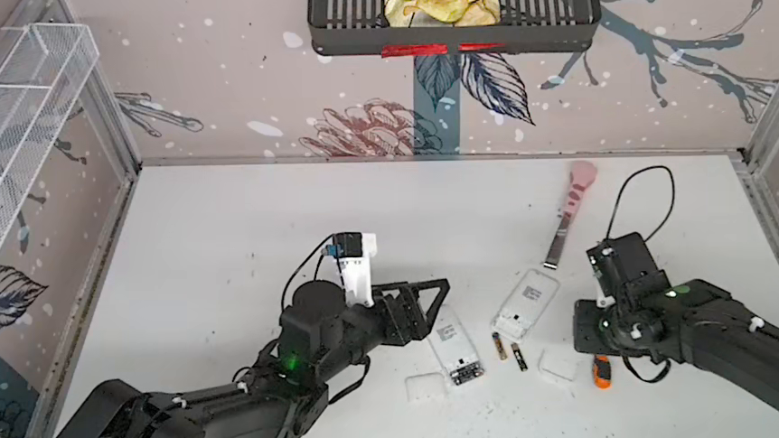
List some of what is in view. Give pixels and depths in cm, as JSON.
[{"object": "white battery cover", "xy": [428, 386], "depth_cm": 93.9}, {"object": "black wire basket shelf", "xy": [553, 3], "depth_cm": 96.5}]
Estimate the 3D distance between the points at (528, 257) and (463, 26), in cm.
39.5
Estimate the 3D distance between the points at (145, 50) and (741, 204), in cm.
107.6
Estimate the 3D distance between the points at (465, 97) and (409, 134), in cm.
13.0
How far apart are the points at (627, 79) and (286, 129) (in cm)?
62.3
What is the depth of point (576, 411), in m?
0.922
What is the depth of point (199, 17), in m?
1.062
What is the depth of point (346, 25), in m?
0.949
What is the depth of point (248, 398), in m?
0.612
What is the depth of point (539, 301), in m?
1.016
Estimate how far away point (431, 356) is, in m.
0.970
